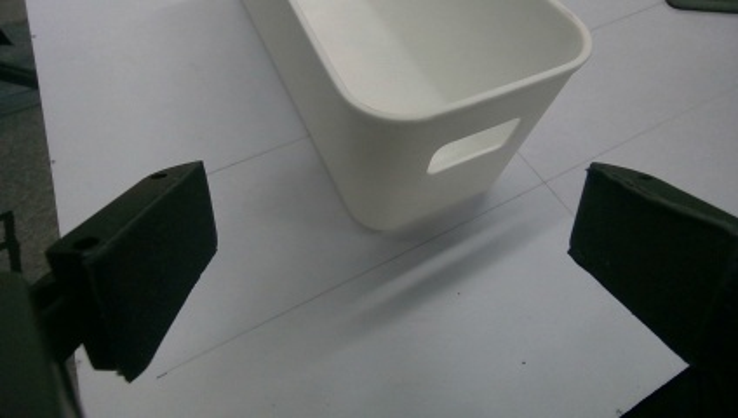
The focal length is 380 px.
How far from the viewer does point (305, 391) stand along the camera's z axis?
164mm

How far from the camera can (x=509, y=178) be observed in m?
0.22

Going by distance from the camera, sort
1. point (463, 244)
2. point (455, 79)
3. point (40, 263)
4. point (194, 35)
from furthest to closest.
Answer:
point (40, 263) → point (194, 35) → point (455, 79) → point (463, 244)

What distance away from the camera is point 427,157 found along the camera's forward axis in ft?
0.46

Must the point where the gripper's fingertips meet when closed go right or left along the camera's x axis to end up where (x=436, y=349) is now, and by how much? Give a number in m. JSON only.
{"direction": "right", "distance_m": 0.026}

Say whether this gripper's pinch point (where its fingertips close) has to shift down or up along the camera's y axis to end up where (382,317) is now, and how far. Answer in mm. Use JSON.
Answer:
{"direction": "down", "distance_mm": 56}

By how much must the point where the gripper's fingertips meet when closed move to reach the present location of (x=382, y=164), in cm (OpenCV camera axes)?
(0.0, -1.2, 3.1)

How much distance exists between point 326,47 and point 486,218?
164 millimetres

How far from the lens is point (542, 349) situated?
0.17 meters

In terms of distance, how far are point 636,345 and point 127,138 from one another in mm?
297

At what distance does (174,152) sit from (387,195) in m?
0.14

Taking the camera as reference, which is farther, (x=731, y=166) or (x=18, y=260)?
(x=18, y=260)

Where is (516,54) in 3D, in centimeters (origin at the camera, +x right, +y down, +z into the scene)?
(6.7, -7.1, 17.2)

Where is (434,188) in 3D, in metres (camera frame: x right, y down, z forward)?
(0.029, -0.009, 0.171)

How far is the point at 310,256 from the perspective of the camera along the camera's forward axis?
0.637 feet

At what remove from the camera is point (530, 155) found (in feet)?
0.75

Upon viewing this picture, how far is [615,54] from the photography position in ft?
0.90

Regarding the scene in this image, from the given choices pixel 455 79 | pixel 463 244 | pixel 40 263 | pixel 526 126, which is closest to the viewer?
pixel 526 126

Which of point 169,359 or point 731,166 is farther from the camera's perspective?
point 731,166

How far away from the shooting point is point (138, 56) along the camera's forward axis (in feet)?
0.87

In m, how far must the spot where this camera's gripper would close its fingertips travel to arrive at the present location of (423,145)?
0.03

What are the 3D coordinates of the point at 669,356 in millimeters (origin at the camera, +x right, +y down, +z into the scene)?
(140, 68, 174)

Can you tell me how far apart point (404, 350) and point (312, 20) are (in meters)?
0.24

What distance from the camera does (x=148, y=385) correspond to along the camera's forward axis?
0.537ft

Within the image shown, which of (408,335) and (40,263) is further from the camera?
(40,263)

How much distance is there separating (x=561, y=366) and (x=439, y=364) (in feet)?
0.18
